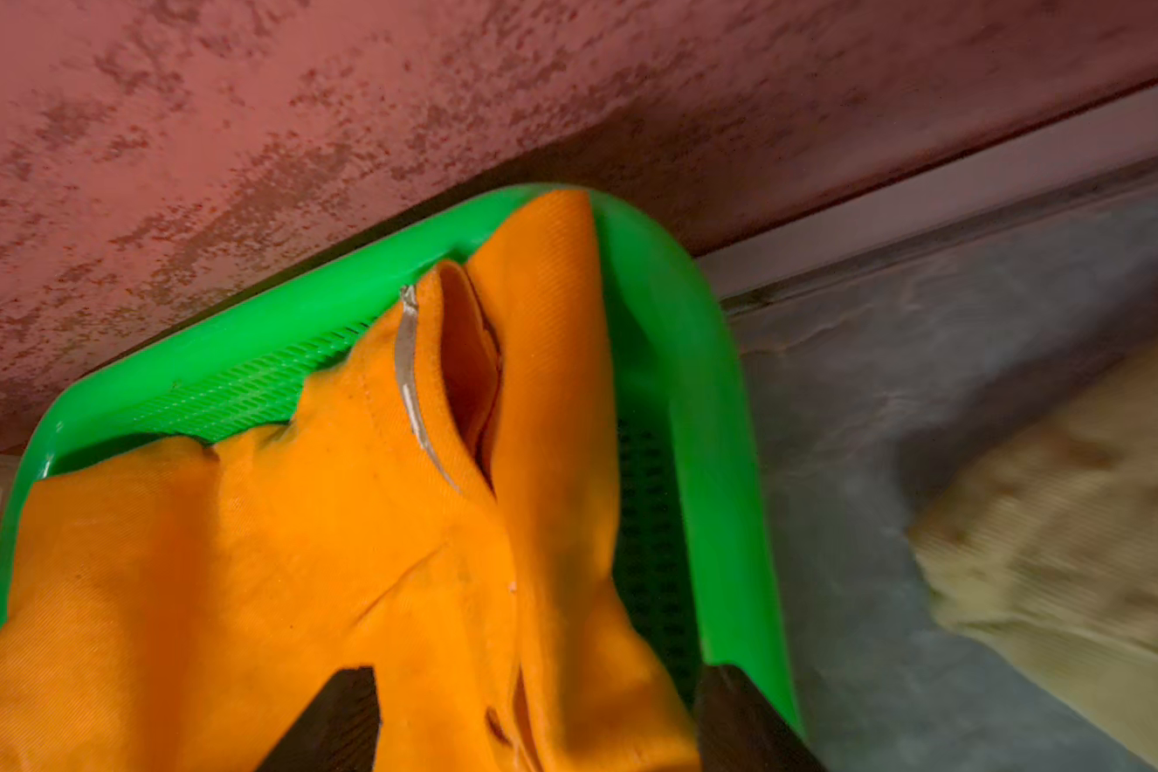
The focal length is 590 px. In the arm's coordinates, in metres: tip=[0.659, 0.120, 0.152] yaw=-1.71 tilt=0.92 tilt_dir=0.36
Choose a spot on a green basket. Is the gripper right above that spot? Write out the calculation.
Green basket: pixel (215, 381)
Where the gripper would land: (741, 641)
Error right in the picture ~ -0.177 m
Error up in the picture ~ 0.090 m
Picture right, in the arm's axes = (cos(yaw), sin(yaw)) = (cos(-1.71), sin(-1.71)) = (-0.139, -0.990)
Picture up, in the arm's axes = (-sin(yaw), cos(yaw)) = (0.990, -0.139)
Move = error right * picture right + error up * picture up = -0.177 * (-0.139, -0.990) + 0.090 * (0.990, -0.139) = (0.114, 0.163) m
Target = tip + move = (0.659, 0.120) + (0.114, 0.163) = (0.773, 0.283) m
Distance to move = sqrt(0.114**2 + 0.163**2) = 0.199 m
Lined up (within 0.02 m)? 0.199 >= 0.02, so no
